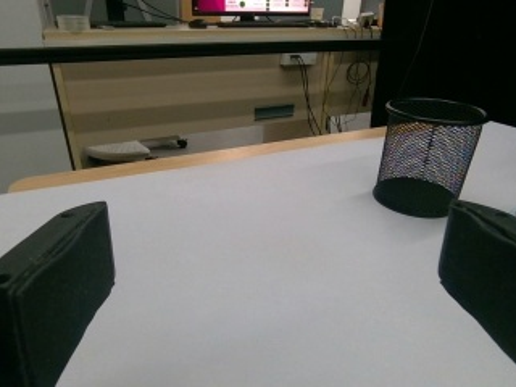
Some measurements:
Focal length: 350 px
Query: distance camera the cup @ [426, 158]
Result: 0.318 meters
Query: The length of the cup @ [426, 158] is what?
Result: 0.126 meters
